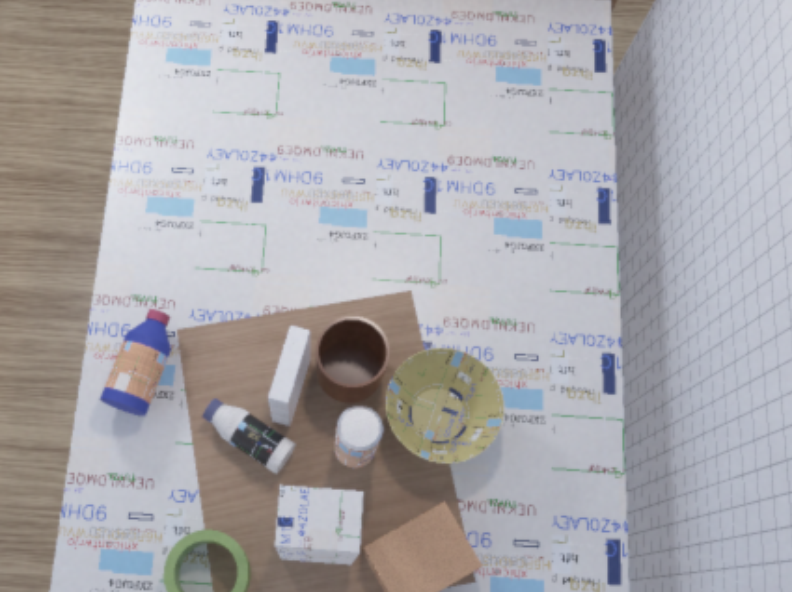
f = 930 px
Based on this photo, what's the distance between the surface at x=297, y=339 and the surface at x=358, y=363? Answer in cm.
15.1
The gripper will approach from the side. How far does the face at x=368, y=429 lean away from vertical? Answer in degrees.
89
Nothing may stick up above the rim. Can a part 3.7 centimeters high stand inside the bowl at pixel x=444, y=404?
yep
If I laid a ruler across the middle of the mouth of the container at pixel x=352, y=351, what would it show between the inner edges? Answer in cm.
8.3
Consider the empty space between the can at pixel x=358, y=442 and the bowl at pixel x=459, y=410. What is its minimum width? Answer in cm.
1.7
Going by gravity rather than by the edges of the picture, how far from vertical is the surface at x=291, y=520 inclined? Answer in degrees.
90
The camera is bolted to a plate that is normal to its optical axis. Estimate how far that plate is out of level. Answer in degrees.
20
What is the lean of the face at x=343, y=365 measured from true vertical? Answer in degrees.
90
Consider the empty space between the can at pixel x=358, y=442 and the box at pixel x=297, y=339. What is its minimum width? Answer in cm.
6.2
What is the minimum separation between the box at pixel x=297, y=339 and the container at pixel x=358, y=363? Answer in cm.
0.9
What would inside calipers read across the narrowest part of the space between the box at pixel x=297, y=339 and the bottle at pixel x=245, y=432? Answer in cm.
1.1
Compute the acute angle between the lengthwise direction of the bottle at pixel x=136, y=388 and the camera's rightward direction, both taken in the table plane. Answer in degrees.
74
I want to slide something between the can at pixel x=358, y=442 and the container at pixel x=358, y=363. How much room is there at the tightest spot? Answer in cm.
3.2
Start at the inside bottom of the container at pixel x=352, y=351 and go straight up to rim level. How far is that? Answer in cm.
8.7
